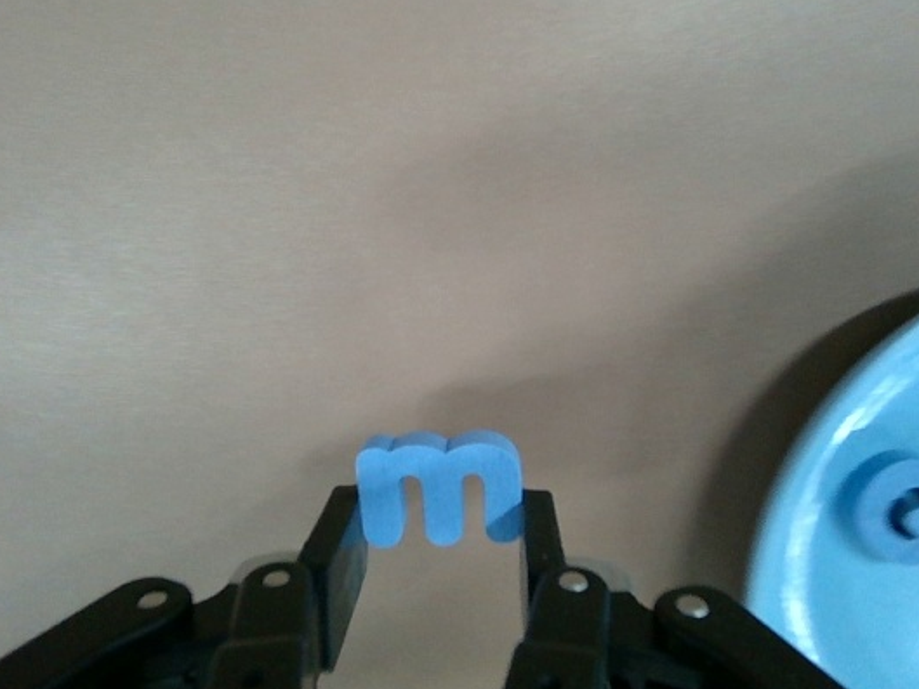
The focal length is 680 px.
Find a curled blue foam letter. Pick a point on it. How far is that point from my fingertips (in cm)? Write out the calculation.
Where the fingertips would meet: pixel (440, 546), depth: about 16.4 cm
Curled blue foam letter: pixel (421, 457), depth: about 14.6 cm
Forward = object depth - fingertip depth = 14.6 - 16.4 = -1.8 cm
Right of the fingertips: about -0.3 cm
Down from the fingertips: about -2.6 cm
Straight-line distance = sqrt(forward^2 + right^2 + down^2) = sqrt((-1.8)^2 + (-0.3)^2 + (-2.6)^2) = 3.2 cm
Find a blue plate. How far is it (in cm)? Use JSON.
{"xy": [892, 561], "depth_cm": 19.3}
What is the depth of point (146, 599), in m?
0.108
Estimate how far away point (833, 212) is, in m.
0.193
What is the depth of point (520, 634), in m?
0.203
